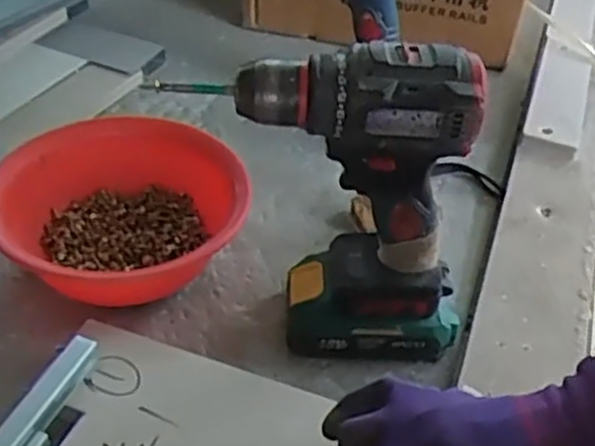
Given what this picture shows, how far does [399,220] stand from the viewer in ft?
1.62

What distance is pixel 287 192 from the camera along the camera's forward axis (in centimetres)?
66.8

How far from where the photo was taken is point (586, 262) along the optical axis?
62.1 centimetres

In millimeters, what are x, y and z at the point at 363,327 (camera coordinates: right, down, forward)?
(46, 73, 530)

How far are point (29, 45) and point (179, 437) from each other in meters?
0.46

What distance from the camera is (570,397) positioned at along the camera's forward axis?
0.38 m

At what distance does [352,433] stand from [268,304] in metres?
0.19

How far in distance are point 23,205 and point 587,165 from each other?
1.662 ft

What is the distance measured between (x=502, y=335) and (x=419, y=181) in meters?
0.15

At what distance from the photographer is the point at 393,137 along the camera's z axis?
439 millimetres

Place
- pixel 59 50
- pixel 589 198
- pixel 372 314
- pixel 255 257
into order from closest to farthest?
pixel 372 314, pixel 255 257, pixel 589 198, pixel 59 50

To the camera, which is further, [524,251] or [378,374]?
[524,251]

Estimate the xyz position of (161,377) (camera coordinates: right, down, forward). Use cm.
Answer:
(-8.7, 9.8, 48.0)

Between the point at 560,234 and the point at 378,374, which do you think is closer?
the point at 378,374

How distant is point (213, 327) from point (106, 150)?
17.7 centimetres

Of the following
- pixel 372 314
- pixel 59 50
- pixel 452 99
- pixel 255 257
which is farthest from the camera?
pixel 59 50

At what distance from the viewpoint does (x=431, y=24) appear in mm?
818

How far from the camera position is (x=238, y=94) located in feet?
1.42

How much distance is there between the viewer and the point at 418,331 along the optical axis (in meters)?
0.53

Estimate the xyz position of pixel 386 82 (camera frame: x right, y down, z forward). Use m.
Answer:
(0.049, -0.078, 0.420)

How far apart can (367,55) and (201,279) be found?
249mm

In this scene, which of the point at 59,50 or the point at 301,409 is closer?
the point at 301,409

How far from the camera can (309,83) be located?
0.43 m
